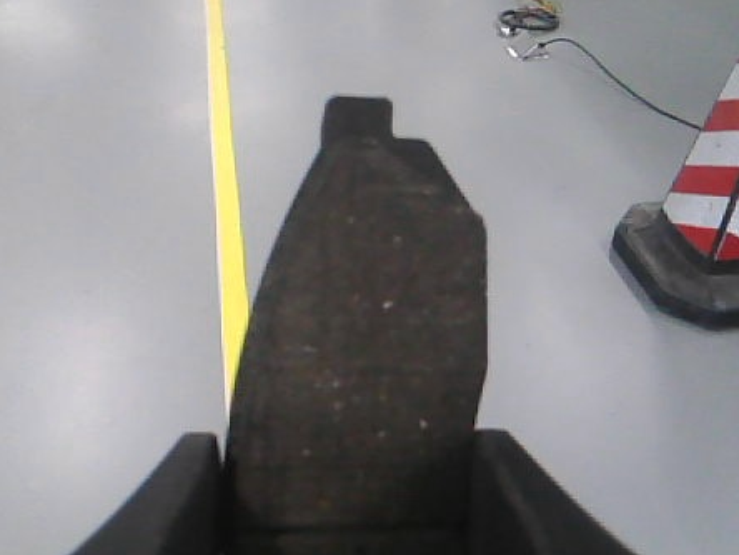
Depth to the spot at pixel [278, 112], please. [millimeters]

2244

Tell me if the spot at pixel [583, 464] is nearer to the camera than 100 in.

yes

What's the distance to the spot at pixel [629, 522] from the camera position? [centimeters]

126.5

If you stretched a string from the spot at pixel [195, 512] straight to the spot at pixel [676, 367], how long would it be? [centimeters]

154.1

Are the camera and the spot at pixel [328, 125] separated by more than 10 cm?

yes

